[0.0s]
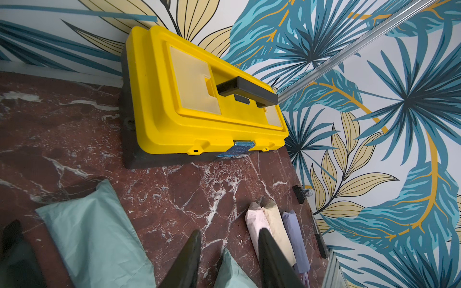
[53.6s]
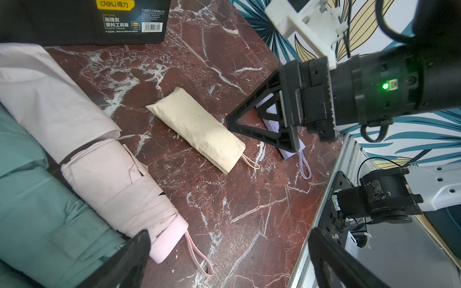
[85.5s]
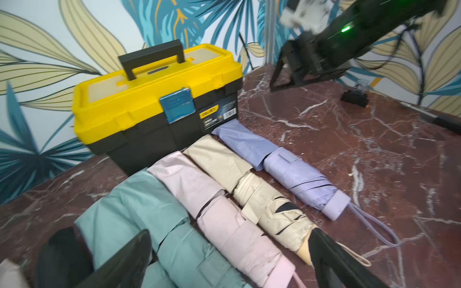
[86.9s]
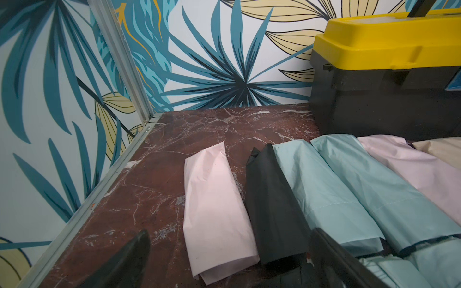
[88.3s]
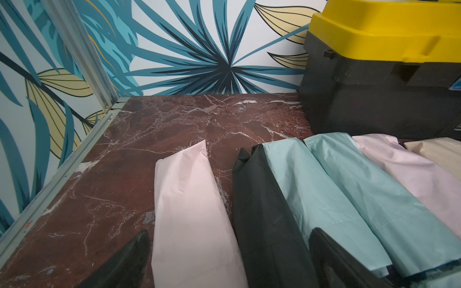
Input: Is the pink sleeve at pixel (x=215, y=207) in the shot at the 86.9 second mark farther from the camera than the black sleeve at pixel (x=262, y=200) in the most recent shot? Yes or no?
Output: yes
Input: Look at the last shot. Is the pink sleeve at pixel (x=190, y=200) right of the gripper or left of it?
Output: left
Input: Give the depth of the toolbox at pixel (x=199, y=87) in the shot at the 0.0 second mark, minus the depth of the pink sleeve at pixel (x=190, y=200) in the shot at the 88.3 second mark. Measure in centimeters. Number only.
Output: 5
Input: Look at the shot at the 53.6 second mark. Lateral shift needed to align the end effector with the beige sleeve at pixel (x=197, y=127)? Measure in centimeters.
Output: left by 6
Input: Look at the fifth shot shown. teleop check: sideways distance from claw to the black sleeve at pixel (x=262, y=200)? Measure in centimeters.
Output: right by 3
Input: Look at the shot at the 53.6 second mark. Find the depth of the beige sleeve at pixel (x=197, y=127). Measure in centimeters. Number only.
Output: 27
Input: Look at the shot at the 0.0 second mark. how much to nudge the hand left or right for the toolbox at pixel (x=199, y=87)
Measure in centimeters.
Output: left by 5
